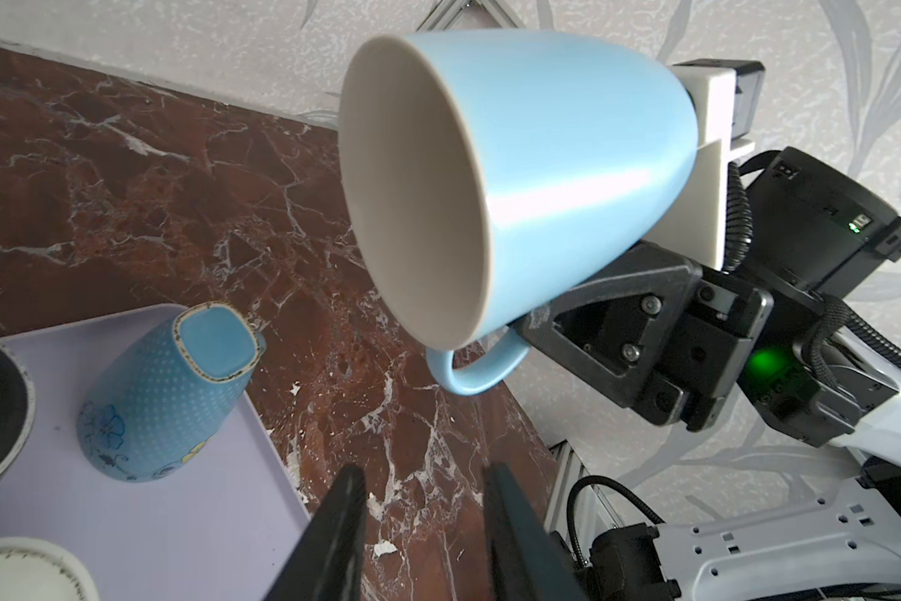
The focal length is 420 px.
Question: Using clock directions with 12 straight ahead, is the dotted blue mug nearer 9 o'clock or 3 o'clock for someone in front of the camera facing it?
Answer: 3 o'clock

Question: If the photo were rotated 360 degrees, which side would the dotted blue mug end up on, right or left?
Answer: left

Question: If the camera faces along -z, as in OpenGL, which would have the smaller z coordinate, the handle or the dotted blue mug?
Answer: the dotted blue mug

